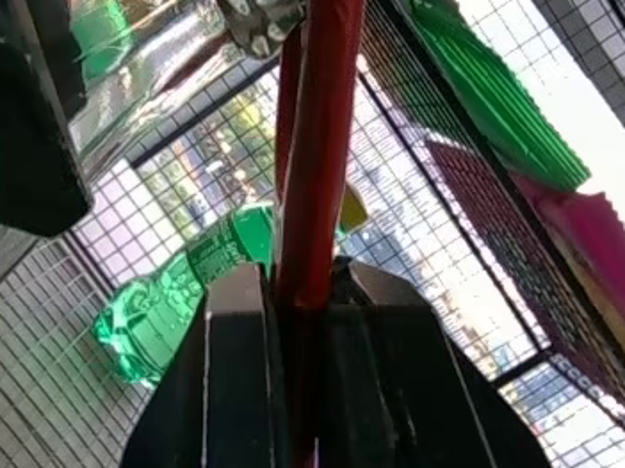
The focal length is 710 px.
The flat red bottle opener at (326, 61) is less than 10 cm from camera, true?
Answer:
Yep.
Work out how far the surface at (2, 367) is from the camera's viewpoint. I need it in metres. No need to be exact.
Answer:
0.27
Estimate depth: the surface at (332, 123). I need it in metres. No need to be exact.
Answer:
0.08
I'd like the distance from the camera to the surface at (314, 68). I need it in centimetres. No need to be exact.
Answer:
7
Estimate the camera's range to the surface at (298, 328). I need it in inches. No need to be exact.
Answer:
3
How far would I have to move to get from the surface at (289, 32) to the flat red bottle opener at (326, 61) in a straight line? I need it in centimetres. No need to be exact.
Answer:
2
